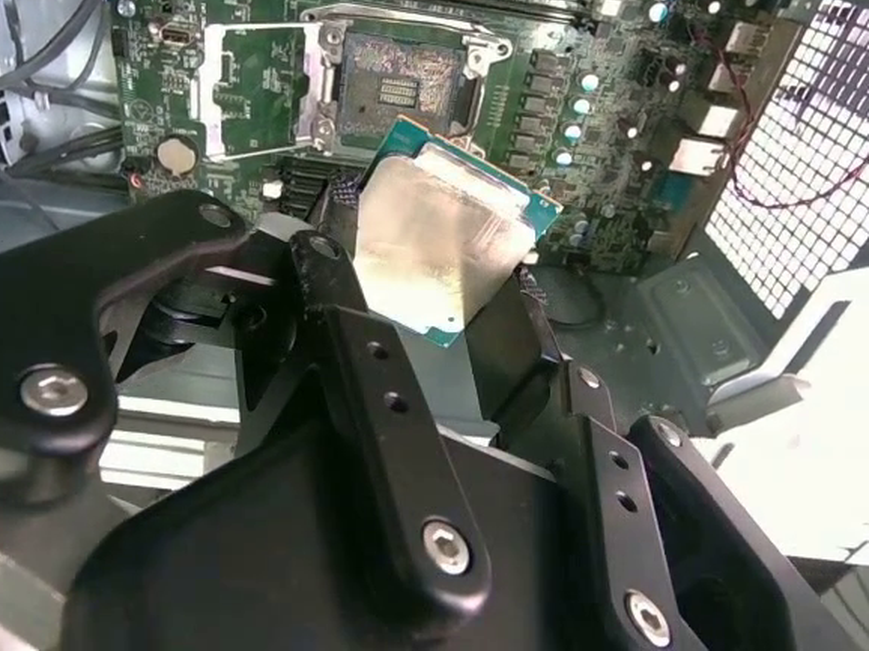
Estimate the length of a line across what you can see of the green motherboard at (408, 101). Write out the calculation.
True span ≈ 30.1 cm
Edges: (121, 101), (729, 101)
Apparent span = 729 - 121 = 608 px
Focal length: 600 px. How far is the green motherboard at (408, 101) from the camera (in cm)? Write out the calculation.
Depth = focal length · true span / apparent span = 600 · 30.1 / 608 = 29.7 cm
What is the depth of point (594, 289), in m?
0.344
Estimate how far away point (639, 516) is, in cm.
8.2
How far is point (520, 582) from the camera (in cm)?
7.0
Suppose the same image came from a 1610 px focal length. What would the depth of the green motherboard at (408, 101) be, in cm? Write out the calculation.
Depth = focal length · true span / apparent span = 1610 · 30.1 / 608 = 79.7 cm
